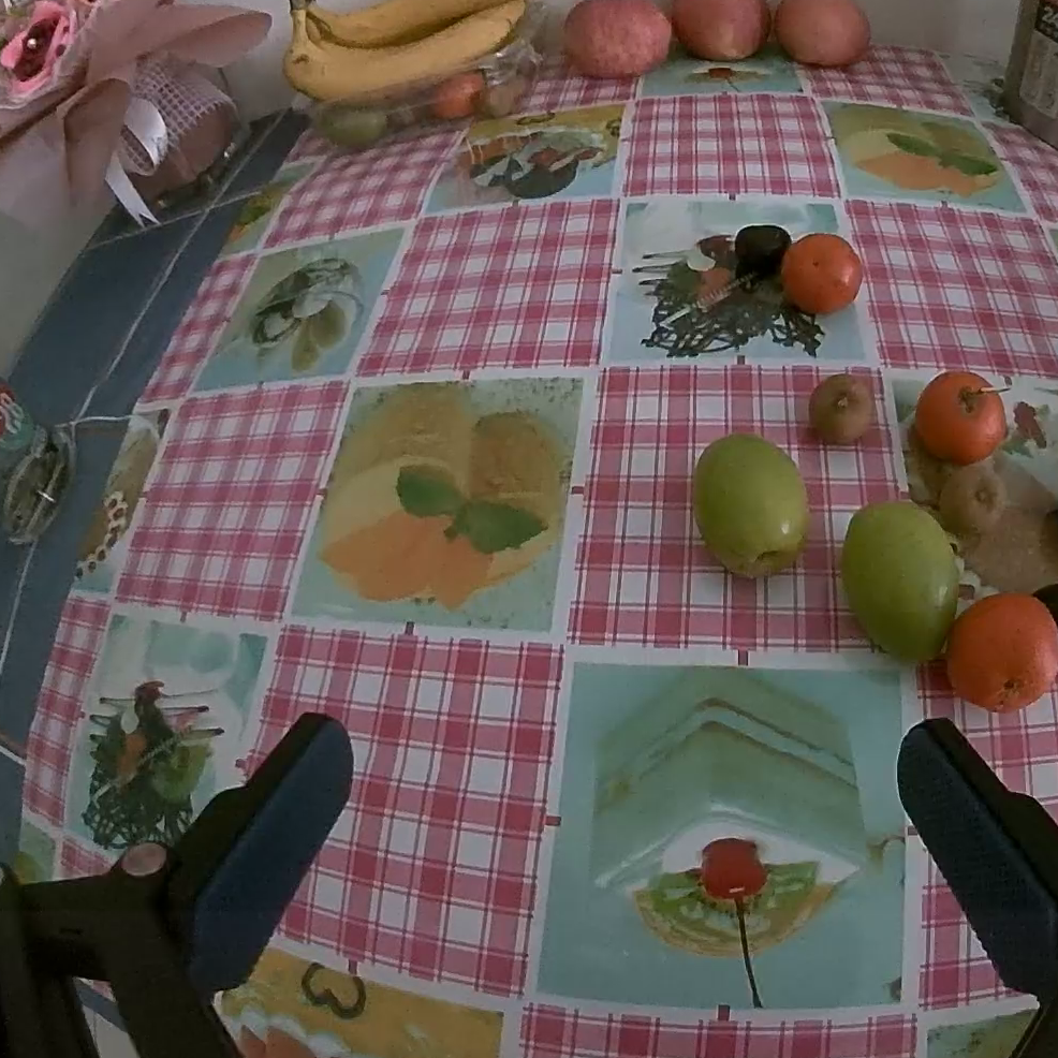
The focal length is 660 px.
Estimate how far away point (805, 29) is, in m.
0.37
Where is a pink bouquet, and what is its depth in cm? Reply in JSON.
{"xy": [146, 125], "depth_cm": 33.2}
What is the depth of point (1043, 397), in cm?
24.8
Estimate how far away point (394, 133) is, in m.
0.42
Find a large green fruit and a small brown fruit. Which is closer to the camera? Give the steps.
Large green fruit: pixel (748, 493), depth ≈ 20.9 cm
Small brown fruit: pixel (843, 411), depth ≈ 23.3 cm
Comparison: 20.9 < 23.3
Closer: large green fruit
